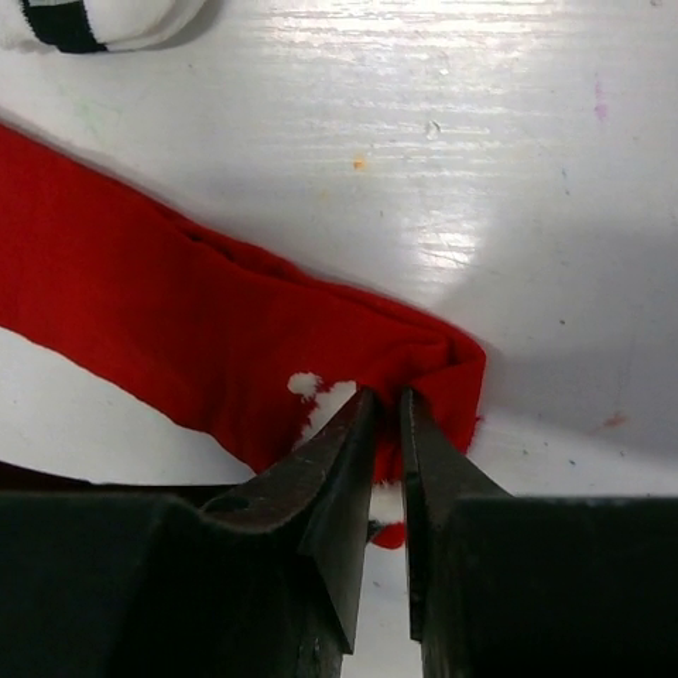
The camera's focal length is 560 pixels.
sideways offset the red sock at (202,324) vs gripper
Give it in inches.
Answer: left 2.3 in
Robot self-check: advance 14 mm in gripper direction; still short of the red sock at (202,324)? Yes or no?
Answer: yes
